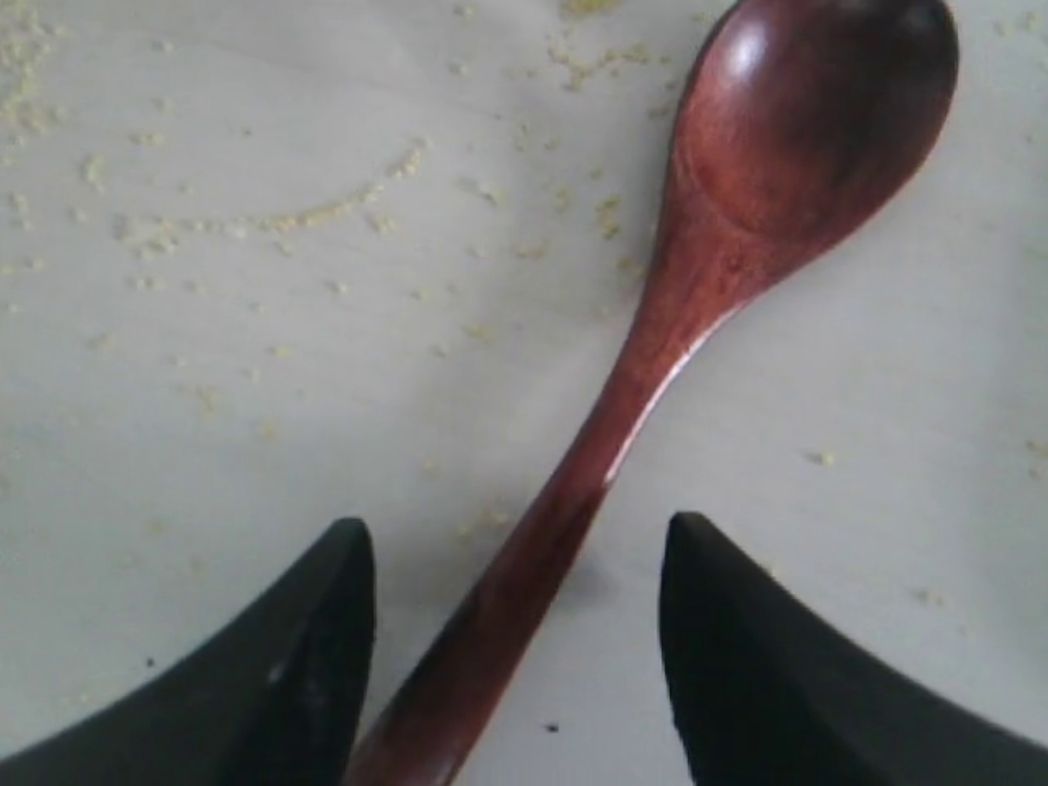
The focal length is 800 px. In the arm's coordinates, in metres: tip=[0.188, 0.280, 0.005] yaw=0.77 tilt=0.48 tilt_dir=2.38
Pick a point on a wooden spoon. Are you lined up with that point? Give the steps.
Wooden spoon: at (813, 110)
Spot straight below the gripper: (516, 573)
Gap right in the image ≈ 0.048 m
Gap up in the image ≈ 0.076 m
Image right, in the arm's axes = (cos(yaw), sin(yaw)) = (cos(0.77), sin(0.77)) = (0.718, 0.696)
Image up, in the arm's axes = (-sin(yaw), cos(yaw)) = (-0.696, 0.718)
Move = gap right × image right + gap up × image up = 0.048 × (0.718, 0.696) + 0.076 × (-0.696, 0.718) = (-0.018, 0.088) m
New position = tip + move = (0.188, 0.280) + (-0.018, 0.088) = (0.170, 0.368) m
Distance to move = √((-0.018)² + 0.088²) = 0.090 m
Lined up (within 0.02 m)? 0.090 ≥ 0.02, so no
